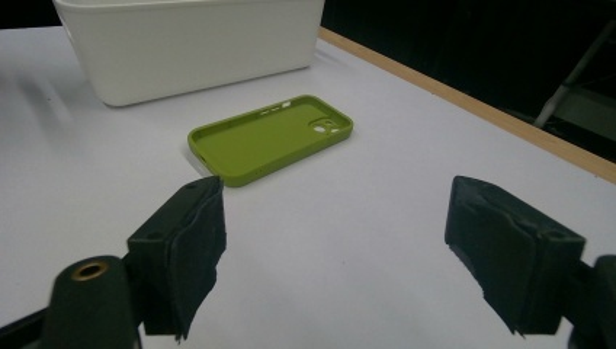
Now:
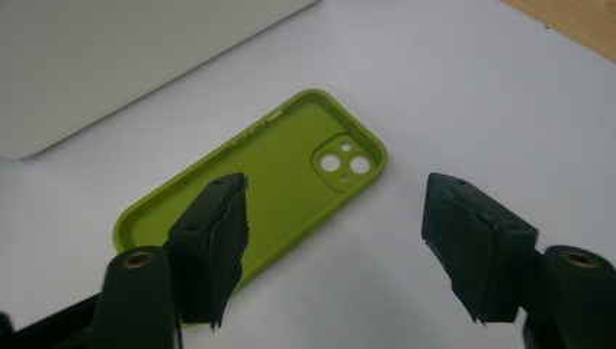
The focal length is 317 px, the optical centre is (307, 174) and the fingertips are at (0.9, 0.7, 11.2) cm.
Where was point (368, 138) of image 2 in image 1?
[342, 118]
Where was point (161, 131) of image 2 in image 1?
[211, 106]
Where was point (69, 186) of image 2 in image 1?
[147, 123]
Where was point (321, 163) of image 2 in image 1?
[314, 128]
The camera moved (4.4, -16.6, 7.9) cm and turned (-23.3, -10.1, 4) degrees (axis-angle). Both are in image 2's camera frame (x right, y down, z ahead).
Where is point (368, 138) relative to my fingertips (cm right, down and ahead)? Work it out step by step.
In image 1: (342, 118)
Lens distortion: small
Without the rotation = (342, 118) rotated by (23.3, 10.1, -4) degrees = (403, -46)
Parallax in y = -46 - 138 = -184 px
Pixels from centre = -46 - 174 = -220 px
Depth = (focal length * move down - pixels from centre * move ahead) / parallax = (317 * (-16.6) - (-220) * 7.9) / (-184) = (-5262.2 - (-1738)) / (-184) = -3524.2 / (-184) = 19.2 cm
Right of the camera = (x - centre x) * depth / focal length = (368 - 307) * 19.2 / 317 = 3.7 cm
Down from the camera = (y - centre y) * depth / focal length = (138 - 174) * 19.2 / 317 = -2.2 cm
Offset = (right, down, depth) - fingertips = (3.7, -2.2, 19.2) - (0.9, 0.7, 11.2) = (2.8, -2.9, 8.0) cm
Would closing now pinch that exact spot? no
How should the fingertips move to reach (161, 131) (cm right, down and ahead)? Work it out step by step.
In image 1: (211, 106)
Lens distortion: small
Without the rotation = (211, 106) rotated by (23.3, 10.1, -4) degrees = (248, -38)
Parallax in y = -38 - 131 = -169 px
Pixels from centre = -38 - 174 = -212 px
Depth = (focal length * move down - pixels from centre * move ahead) / parallax = (317 * (-16.6) - (-212) * 7.9) / (-169) = (-5262.2 - (-1674.8)) / (-169) = -3587.4 / (-169) = 21.2 cm
Right of the camera = (x - centre x) * depth / focal length = (161 - 307) * 21.2 / 317 = -9.8 cm
Down from the camera = (y - centre y) * depth / focal length = (131 - 174) * 21.2 / 317 = -2.9 cm
Offset = (right, down, depth) - fingertips = (-9.8, -2.9, 21.2) - (0.9, 0.7, 11.2) = (-10.7, -3.6, 10.0) cm
Would closing now pinch that exact spot? no
